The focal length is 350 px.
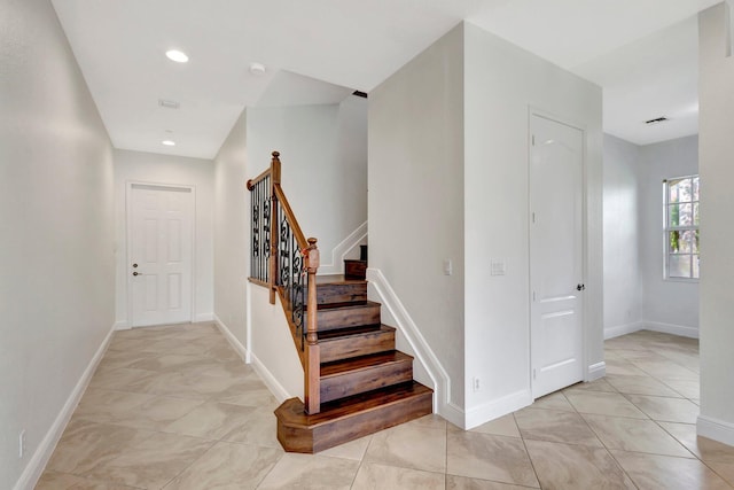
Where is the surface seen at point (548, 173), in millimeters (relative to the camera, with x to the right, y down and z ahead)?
(1553, -607, 3018)

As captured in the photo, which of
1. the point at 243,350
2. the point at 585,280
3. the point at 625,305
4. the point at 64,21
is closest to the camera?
the point at 64,21

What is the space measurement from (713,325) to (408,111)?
2.63m

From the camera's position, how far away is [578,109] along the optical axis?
326cm

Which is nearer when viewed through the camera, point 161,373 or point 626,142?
point 161,373

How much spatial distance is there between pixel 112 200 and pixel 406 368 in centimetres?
500

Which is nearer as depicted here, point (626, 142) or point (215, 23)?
point (215, 23)

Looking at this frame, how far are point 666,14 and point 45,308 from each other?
453cm

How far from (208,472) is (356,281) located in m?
1.96

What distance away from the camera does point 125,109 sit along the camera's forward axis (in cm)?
406

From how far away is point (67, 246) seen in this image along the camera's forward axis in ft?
8.89

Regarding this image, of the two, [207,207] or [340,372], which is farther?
[207,207]

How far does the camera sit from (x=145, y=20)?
8.09 ft

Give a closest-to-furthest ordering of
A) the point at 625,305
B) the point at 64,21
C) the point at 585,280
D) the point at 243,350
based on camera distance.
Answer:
the point at 64,21
the point at 585,280
the point at 243,350
the point at 625,305

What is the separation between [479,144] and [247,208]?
8.86ft

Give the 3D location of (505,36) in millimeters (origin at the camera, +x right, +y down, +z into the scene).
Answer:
(1027, -1551, 2625)

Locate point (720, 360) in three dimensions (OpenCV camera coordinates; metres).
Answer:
(2.29, 0.75, 2.29)

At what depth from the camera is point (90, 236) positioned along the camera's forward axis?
3537 millimetres

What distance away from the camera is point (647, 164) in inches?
215

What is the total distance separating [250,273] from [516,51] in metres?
3.35

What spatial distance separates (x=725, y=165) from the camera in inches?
89.6

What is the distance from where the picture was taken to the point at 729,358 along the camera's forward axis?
88.4 inches

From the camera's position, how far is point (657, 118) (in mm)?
4375
